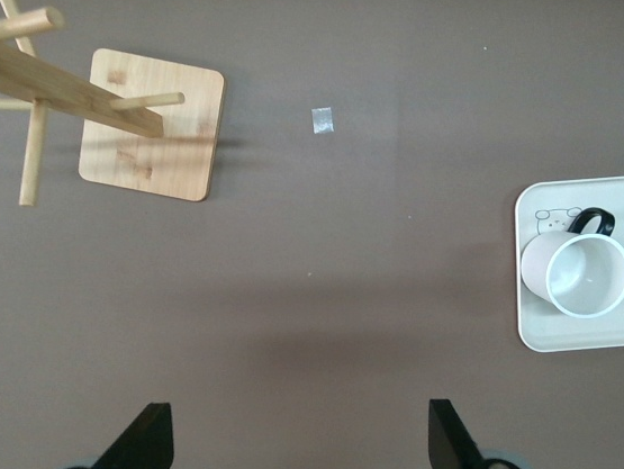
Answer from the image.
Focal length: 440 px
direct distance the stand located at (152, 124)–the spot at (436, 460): 48 centimetres.
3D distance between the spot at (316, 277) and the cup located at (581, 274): 34 centimetres.
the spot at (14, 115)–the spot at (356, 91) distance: 43 centimetres.
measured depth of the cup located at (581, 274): 55 centimetres.
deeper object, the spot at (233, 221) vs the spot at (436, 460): The spot at (233, 221).
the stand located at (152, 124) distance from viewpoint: 51 centimetres.
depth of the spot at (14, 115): 56 centimetres.
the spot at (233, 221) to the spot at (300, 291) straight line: 12 centimetres.
